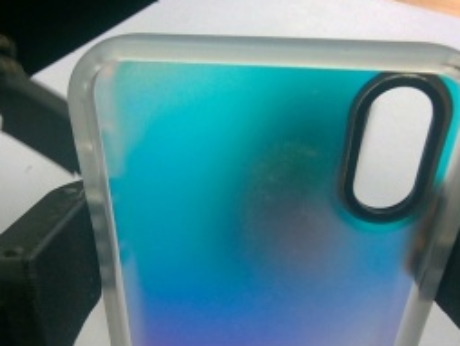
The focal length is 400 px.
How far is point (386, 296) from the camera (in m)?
0.076
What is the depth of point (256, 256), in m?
0.074
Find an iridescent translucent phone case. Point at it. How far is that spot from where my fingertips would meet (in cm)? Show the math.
Where the fingertips would meet: pixel (260, 231), depth ≈ 11.2 cm
Iridescent translucent phone case: pixel (272, 236), depth ≈ 7.2 cm
Ahead = object depth - fingertip depth = 7.2 - 11.2 = -4.0 cm
Right of the fingertips ≈ -0.1 cm
Down from the fingertips ≈ -0.1 cm
Distance = sqrt(ahead^2 + right^2 + down^2) = sqrt((-4.0)^2 + (-0.1)^2 + (-0.1)^2) = 4.0 cm
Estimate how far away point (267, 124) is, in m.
0.066
